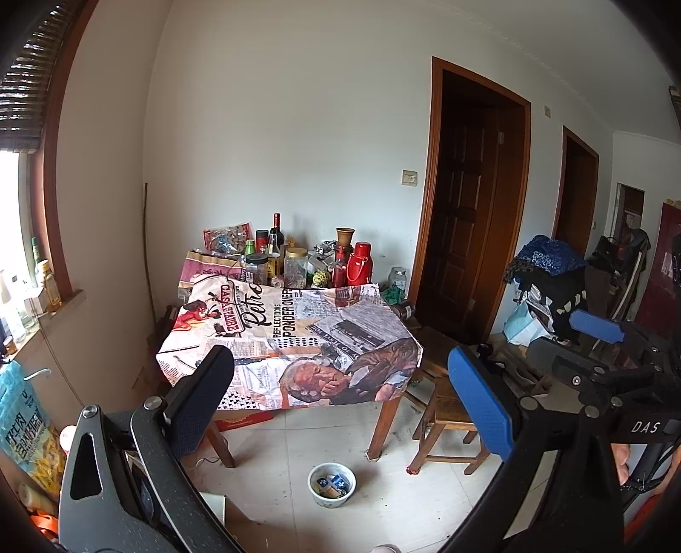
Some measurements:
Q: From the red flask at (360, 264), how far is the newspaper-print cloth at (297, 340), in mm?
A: about 442 mm
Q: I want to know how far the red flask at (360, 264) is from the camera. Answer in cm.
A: about 105.4 cm
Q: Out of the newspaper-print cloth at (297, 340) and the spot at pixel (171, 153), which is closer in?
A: the newspaper-print cloth at (297, 340)
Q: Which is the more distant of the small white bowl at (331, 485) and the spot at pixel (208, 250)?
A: the spot at pixel (208, 250)
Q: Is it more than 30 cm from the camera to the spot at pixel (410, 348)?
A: yes
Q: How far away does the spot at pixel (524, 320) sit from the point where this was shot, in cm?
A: about 133.0 cm
